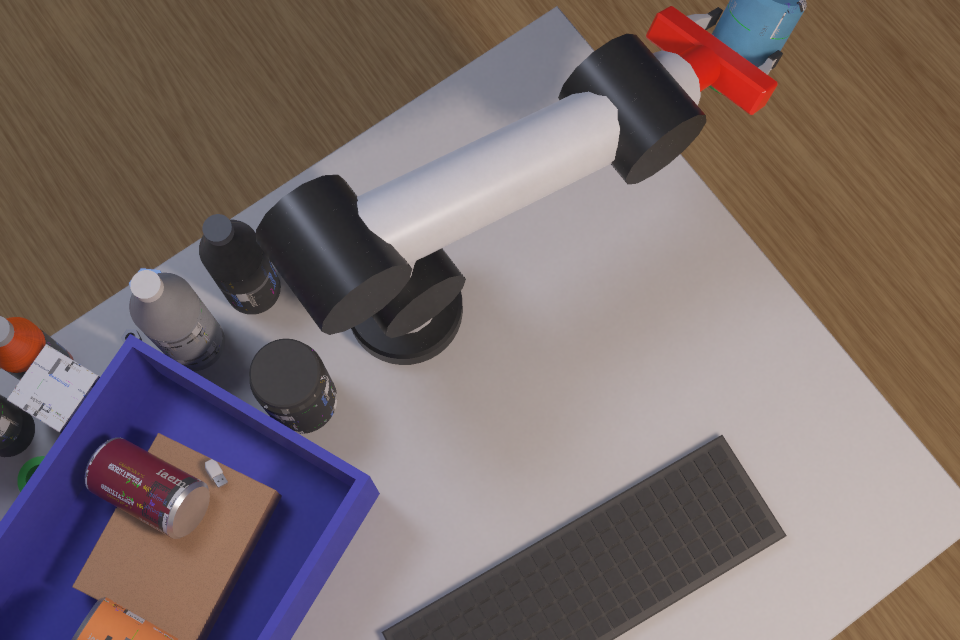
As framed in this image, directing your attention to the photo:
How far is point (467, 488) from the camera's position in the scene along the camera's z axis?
1.396m

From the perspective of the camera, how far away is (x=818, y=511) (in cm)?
138.5

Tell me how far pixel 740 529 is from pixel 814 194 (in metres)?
1.113

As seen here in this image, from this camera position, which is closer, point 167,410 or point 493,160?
point 493,160

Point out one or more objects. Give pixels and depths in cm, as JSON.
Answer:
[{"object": "USB stick", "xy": [215, 473], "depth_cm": 134.5}, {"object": "box", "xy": [187, 564], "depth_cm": 132.9}]

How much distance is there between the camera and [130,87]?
2.396 meters

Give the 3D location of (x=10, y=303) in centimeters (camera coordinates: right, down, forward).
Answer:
(-85.5, -3.0, 227.5)

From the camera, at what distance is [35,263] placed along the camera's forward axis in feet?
7.533

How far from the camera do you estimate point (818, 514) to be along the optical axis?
54.48 inches

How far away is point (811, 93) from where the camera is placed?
237.7cm

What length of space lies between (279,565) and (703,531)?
18.33 inches

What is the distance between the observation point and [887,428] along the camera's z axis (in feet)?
4.627

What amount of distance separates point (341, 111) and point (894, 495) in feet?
4.464

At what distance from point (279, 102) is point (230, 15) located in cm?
21.4

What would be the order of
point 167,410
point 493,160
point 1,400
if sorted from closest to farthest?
point 493,160 < point 1,400 < point 167,410

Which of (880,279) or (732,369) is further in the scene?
(880,279)

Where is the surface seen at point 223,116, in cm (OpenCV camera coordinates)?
(-48.8, -38.7, 237.7)

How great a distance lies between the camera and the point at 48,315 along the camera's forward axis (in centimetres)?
226.7
